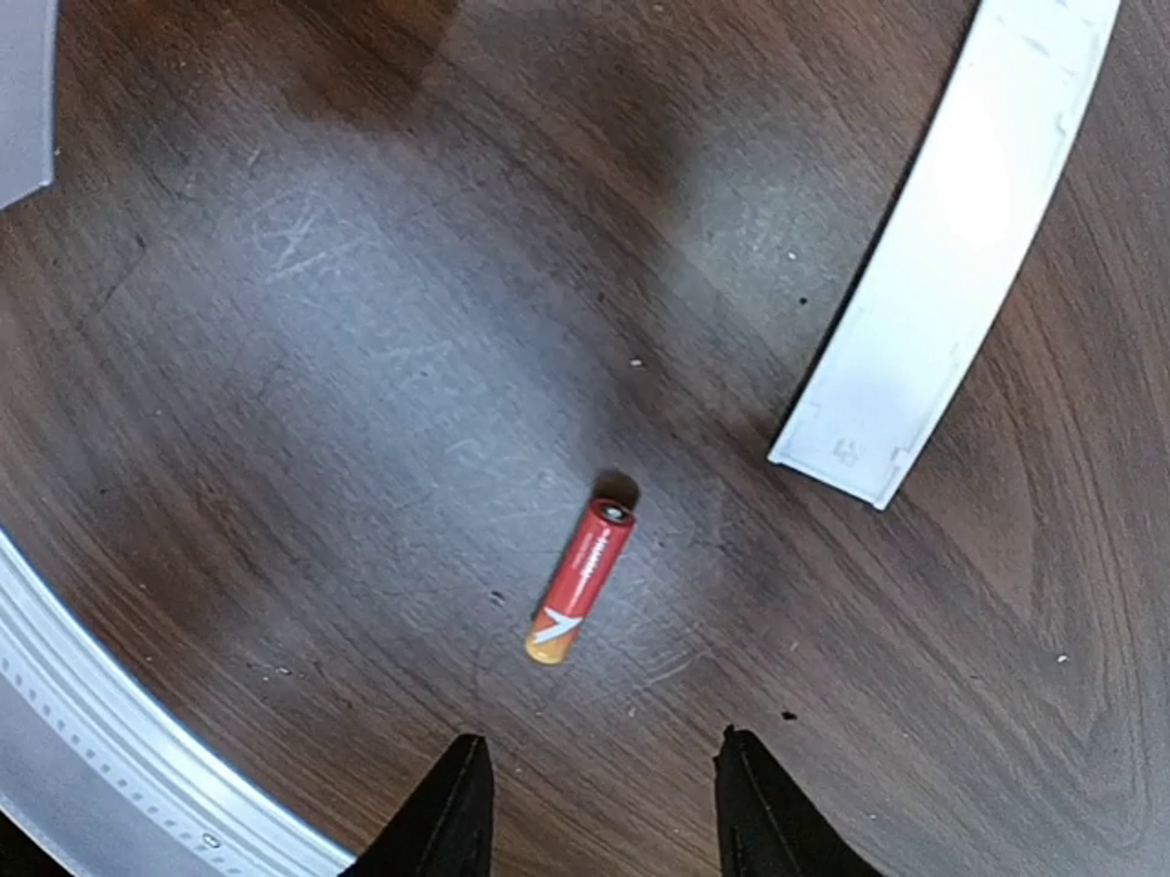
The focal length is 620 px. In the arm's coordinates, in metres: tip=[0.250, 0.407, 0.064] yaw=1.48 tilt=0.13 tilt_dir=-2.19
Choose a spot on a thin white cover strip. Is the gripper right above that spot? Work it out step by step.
Thin white cover strip: pixel (953, 247)
Where the gripper would land: (627, 594)
Error right in the image ≈ 0.064 m
Error up in the image ≈ 0.081 m
Image right, in the arm's axes = (cos(yaw), sin(yaw)) = (cos(1.48), sin(1.48)) = (0.091, 0.996)
Image up, in the arm's axes = (-sin(yaw), cos(yaw)) = (-0.996, 0.091)
Move = error right × image right + error up × image up = 0.064 × (0.091, 0.996) + 0.081 × (-0.996, 0.091) = (-0.075, 0.071) m
New position = tip + move = (0.250, 0.407) + (-0.075, 0.071) = (0.175, 0.478) m
Distance to move = √((-0.075)² + 0.071²) = 0.103 m
Lined up (within 0.02 m)? 0.103 ≥ 0.02, so no
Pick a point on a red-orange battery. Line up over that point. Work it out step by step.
Red-orange battery: pixel (598, 539)
Where the gripper would land: (627, 594)
Error right in the image ≈ -0.005 m
Error up in the image ≈ 0.020 m
Image right, in the arm's axes = (cos(yaw), sin(yaw)) = (cos(1.48), sin(1.48)) = (0.091, 0.996)
Image up, in the arm's axes = (-sin(yaw), cos(yaw)) = (-0.996, 0.091)
Move = error right × image right + error up × image up = -0.005 × (0.091, 0.996) + 0.020 × (-0.996, 0.091) = (-0.020, -0.003) m
New position = tip + move = (0.250, 0.407) + (-0.020, -0.003) = (0.230, 0.404) m
Distance to move = √((-0.020)² + (-0.003)²) = 0.02022 m
Lined up before the move (within 0.02 m)? 0.02022 ≥ 0.02, so no
